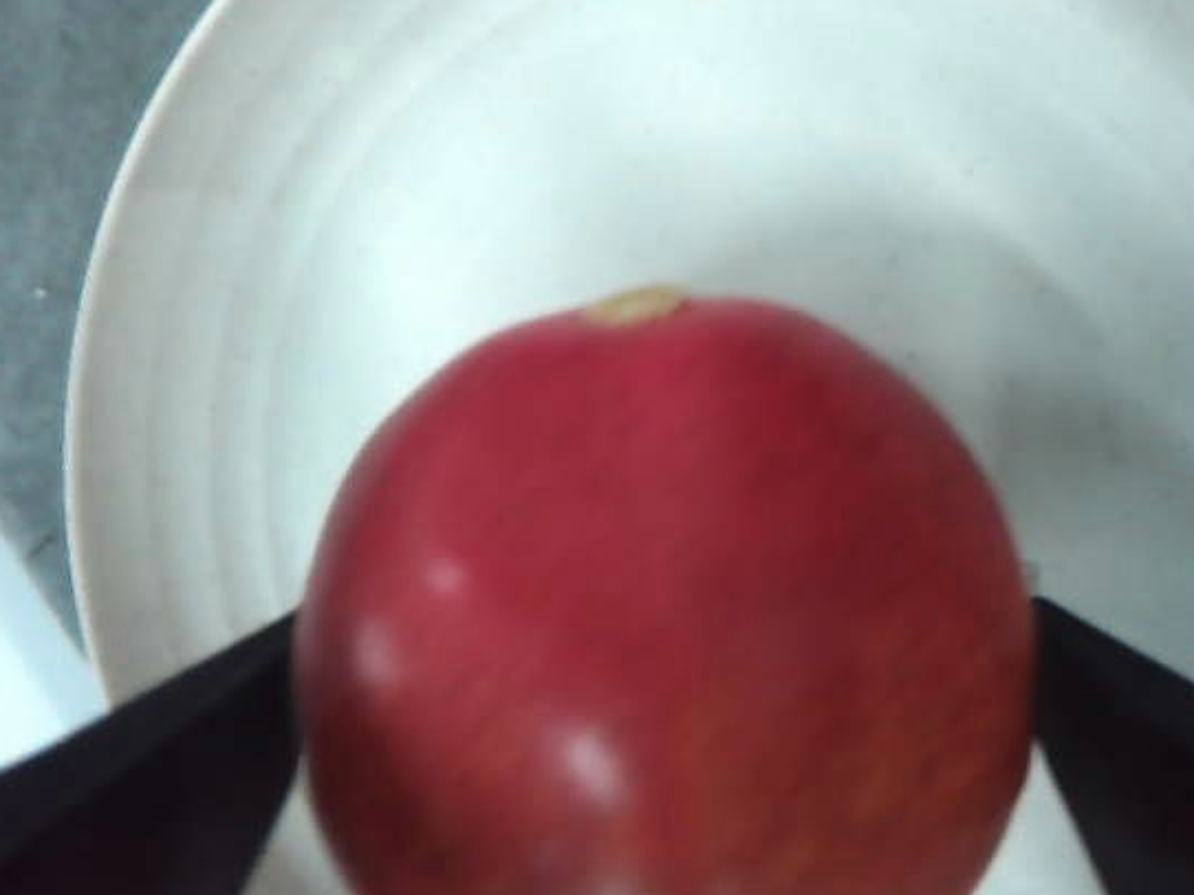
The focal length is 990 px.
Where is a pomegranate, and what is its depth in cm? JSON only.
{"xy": [657, 596], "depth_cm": 7.9}
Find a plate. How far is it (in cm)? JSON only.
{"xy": [833, 135], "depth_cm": 13.6}
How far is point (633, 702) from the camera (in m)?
0.077
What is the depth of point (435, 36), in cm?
14.2
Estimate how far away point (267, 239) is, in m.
0.153
